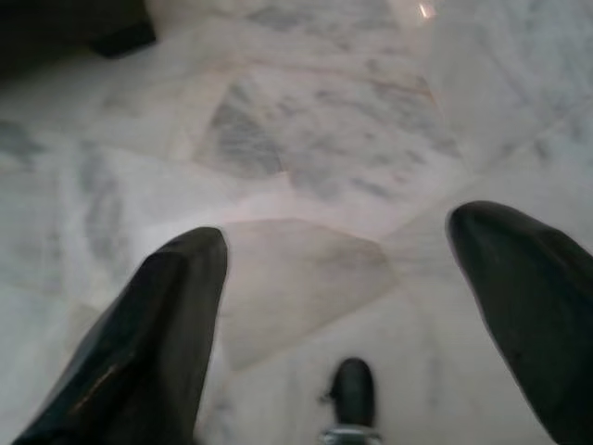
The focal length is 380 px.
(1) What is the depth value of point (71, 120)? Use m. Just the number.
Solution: 0.842
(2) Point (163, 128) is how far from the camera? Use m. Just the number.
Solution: 0.802
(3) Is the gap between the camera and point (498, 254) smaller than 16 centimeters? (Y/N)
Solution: Y.
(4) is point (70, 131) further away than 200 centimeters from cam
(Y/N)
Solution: N.
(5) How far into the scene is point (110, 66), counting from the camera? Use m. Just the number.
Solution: 0.849
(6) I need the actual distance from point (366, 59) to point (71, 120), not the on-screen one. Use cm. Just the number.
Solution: 66.8
